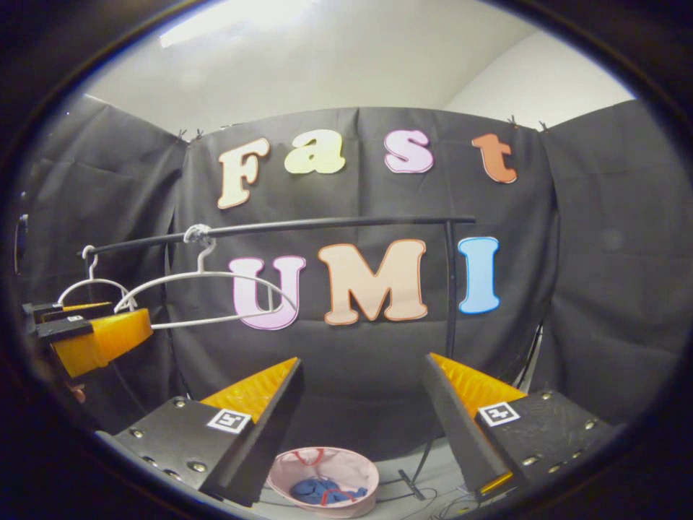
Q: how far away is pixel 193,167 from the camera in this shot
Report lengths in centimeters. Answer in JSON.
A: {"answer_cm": 77.0}
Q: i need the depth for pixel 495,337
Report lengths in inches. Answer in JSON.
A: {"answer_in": 24.6}
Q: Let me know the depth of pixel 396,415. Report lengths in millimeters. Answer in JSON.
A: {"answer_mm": 668}
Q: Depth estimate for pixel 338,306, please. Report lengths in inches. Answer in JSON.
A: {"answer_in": 28.4}
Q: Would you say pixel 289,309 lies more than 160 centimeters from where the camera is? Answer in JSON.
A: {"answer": false}
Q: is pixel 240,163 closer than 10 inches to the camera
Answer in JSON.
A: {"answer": false}
